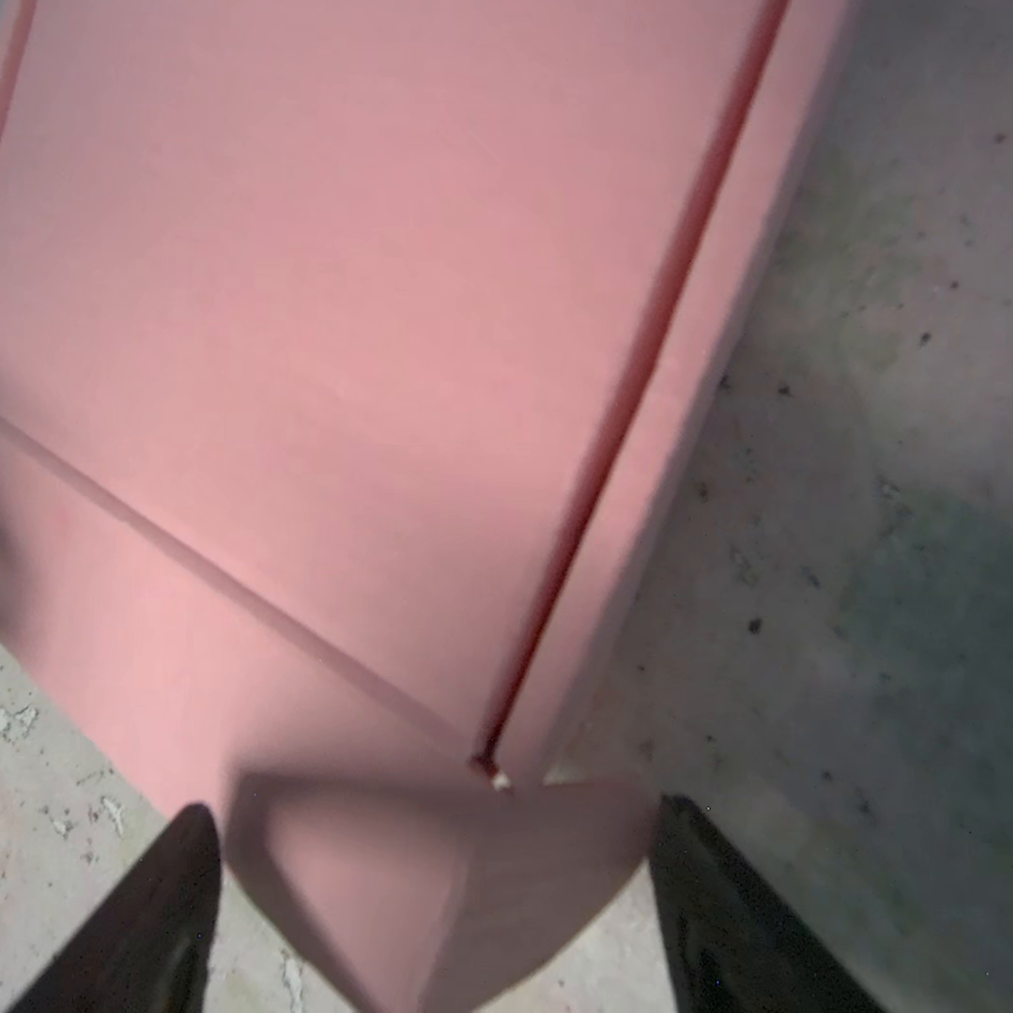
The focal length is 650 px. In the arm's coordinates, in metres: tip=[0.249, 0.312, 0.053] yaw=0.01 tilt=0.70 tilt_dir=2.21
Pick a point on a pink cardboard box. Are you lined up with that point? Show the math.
Pink cardboard box: pixel (393, 132)
Where the gripper would land if lowered straight down: (418, 835)
Gap right in the picture ≈ 0.003 m
Gap up in the picture ≈ 0.093 m
Picture right, in the arm's axes = (cos(yaw), sin(yaw)) = (cos(0.01), sin(0.01)) = (1.000, 0.010)
Picture up, in the arm's axes = (-sin(yaw), cos(yaw)) = (-0.010, 1.000)
Move = gap right * picture right + gap up * picture up = 0.003 * (1.000, 0.010) + 0.093 * (-0.010, 1.000) = (0.002, 0.093) m
Target = tip + move = (0.249, 0.312) + (0.002, 0.093) = (0.251, 0.405) m
Length of the move = sqrt(0.002^2 + 0.093^2) = 0.093 m
Lined up (within 0.02 m)? 0.093 >= 0.02, so no
